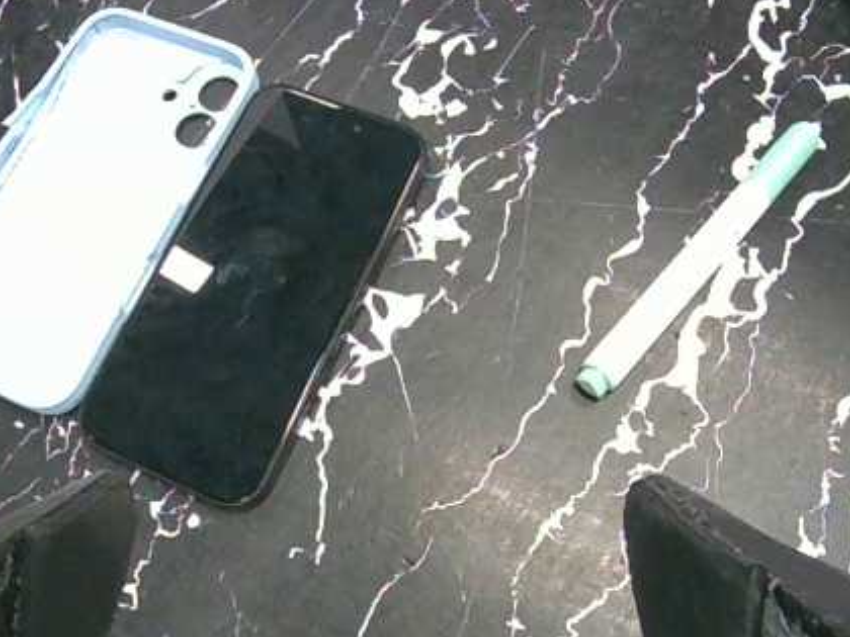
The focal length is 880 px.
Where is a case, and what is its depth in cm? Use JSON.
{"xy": [41, 263], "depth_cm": 31.2}
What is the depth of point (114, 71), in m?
0.33
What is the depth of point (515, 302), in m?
0.30
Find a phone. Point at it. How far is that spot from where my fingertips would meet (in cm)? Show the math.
Where the fingertips would meet: pixel (373, 493), depth ≈ 14.9 cm
Phone: pixel (225, 348), depth ≈ 29.5 cm
Ahead = object depth − fingertip depth = 29.5 − 14.9 = 14.6 cm
Right of the fingertips ≈ -5.8 cm
Down from the fingertips ≈ -3.1 cm
Distance = √(ahead² + right² + down²) = √(14.6² + (-5.8)² + (-3.1)²) = 16.0 cm
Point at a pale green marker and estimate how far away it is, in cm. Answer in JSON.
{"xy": [713, 243], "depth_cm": 29.4}
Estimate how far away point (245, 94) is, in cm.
32.4
